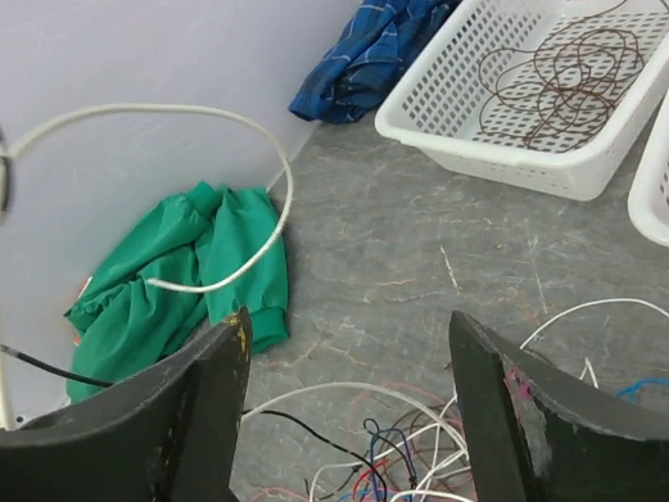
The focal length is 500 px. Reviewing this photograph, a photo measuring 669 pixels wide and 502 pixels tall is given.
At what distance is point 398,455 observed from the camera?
0.435 metres

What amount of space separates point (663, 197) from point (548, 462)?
338 mm

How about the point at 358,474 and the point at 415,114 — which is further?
the point at 415,114

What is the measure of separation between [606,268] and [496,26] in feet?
1.142

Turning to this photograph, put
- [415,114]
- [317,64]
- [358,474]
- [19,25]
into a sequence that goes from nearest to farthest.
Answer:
[358,474]
[415,114]
[19,25]
[317,64]

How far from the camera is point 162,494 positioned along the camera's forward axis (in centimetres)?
8.2

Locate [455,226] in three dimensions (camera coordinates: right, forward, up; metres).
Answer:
(0.133, 0.545, 0.027)

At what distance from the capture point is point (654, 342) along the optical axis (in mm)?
371

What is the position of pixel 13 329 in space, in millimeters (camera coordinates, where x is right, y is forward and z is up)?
(-443, 706, -108)

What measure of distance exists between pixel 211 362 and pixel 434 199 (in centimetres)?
50.6

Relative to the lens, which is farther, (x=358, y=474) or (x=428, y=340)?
(x=428, y=340)

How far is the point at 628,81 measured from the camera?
510mm

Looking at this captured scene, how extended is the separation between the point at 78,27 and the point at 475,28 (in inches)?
19.60

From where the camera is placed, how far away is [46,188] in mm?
681

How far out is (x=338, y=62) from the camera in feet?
2.386

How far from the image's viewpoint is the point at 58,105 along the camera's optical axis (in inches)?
26.03

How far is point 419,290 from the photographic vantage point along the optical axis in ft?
1.720

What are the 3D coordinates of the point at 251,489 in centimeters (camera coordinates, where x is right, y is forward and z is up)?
(-8.3, 50.2, -23.9)

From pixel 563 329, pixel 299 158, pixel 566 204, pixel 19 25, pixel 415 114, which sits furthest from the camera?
pixel 299 158

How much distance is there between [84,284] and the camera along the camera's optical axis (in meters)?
0.746

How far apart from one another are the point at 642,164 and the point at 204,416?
1.154ft

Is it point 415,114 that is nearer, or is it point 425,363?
point 425,363

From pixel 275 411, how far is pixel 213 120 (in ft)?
1.535
